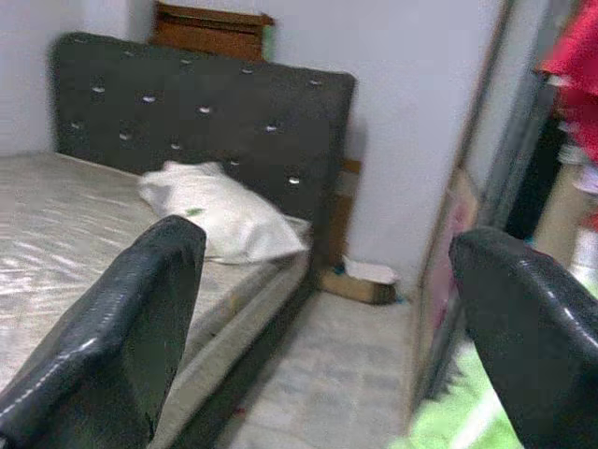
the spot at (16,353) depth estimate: 52.5 cm
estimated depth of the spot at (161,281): 7.0 cm
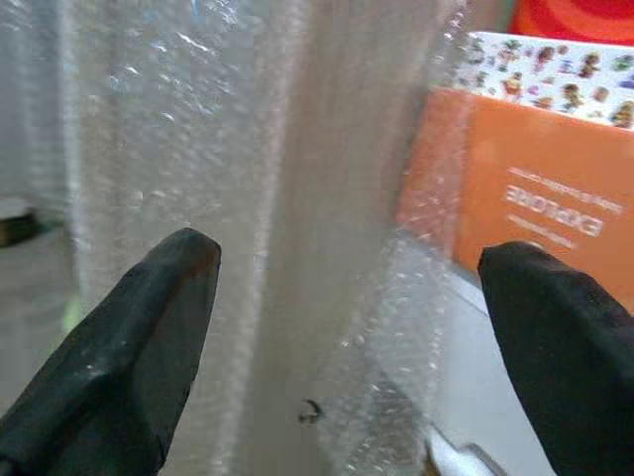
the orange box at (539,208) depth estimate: 27.9 cm
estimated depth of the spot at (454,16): 32.6 cm
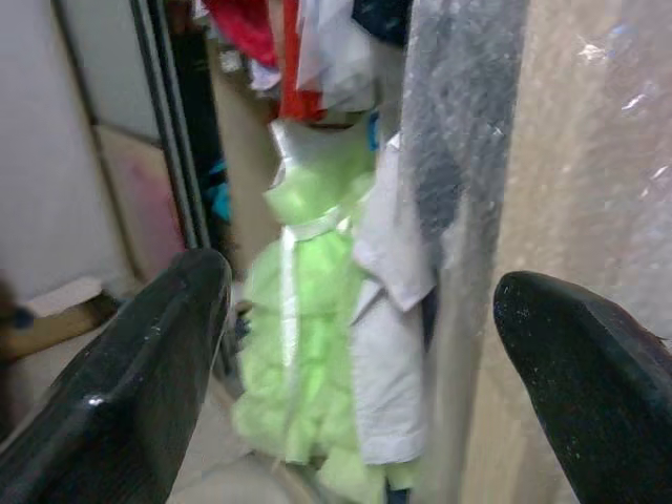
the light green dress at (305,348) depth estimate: 71.2 cm
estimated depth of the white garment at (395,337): 51.3 cm
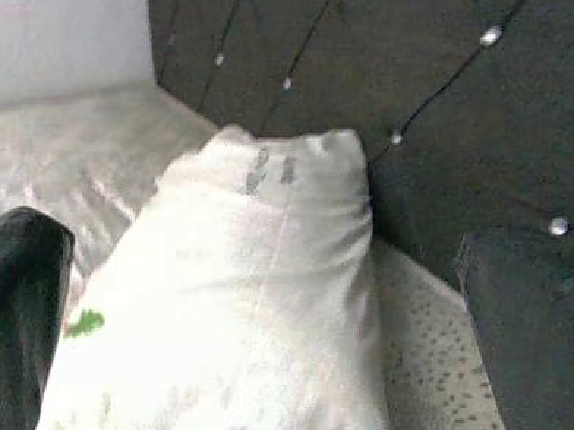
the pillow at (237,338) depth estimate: 51.9 cm
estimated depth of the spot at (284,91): 104.5 cm
